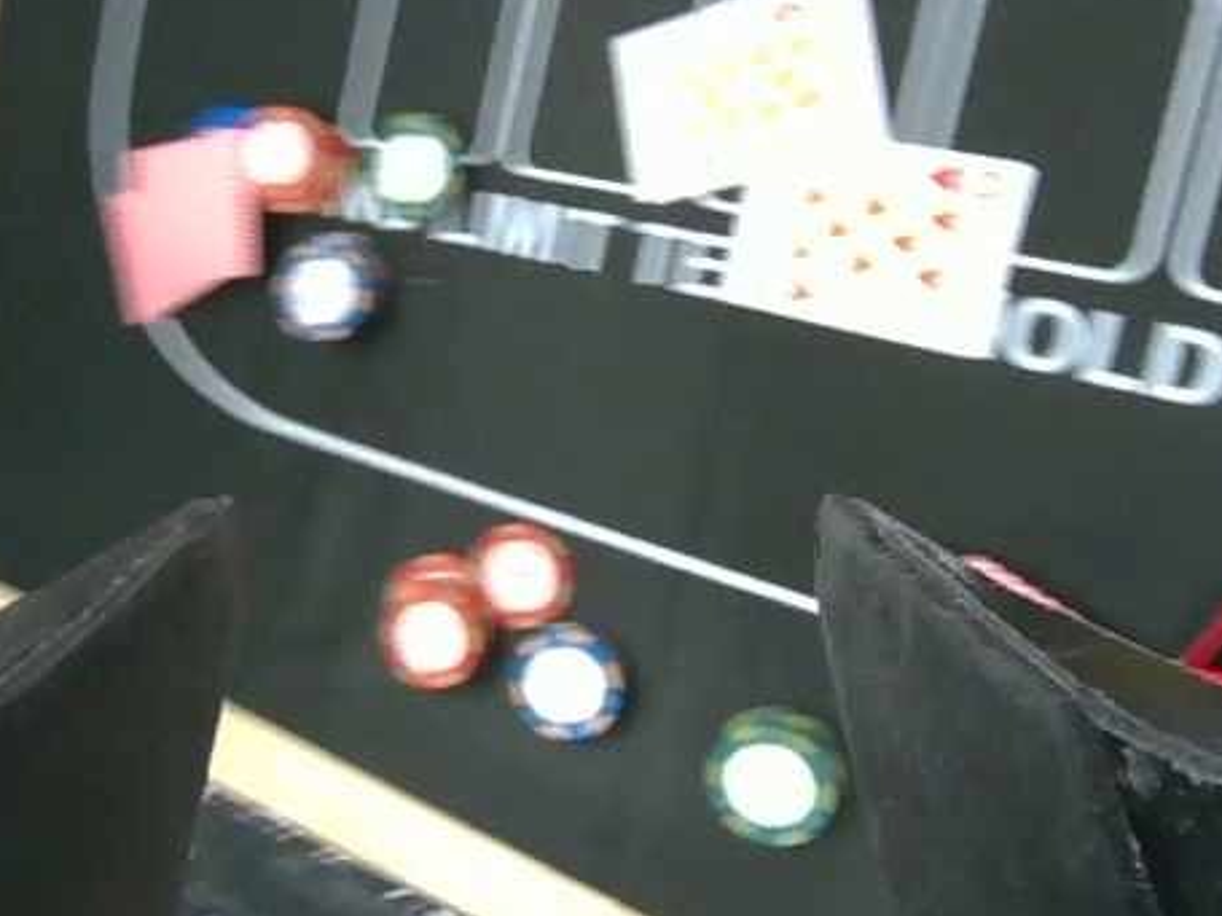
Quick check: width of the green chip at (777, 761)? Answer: 0.044m
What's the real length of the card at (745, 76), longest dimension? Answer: 0.093m
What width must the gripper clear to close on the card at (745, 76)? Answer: 0.059m
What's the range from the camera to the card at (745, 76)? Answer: 0.408m
